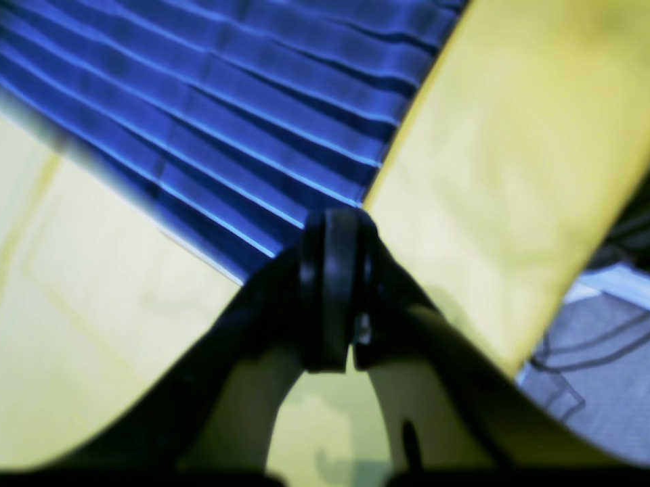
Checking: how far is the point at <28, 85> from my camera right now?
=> 34.9 cm
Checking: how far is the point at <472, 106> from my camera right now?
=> 20.0 cm
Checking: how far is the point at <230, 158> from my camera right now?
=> 26.3 cm
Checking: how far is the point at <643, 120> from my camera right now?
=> 17.3 cm
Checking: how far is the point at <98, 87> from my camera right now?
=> 31.7 cm
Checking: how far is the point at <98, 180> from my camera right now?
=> 29.9 cm
